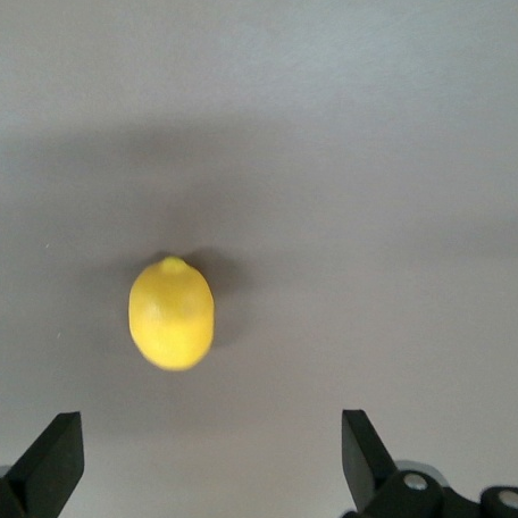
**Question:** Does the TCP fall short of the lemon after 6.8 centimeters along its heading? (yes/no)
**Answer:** Yes

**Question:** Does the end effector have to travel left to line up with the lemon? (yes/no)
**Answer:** Yes

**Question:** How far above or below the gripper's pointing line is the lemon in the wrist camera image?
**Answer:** Up 1.4 centimeters

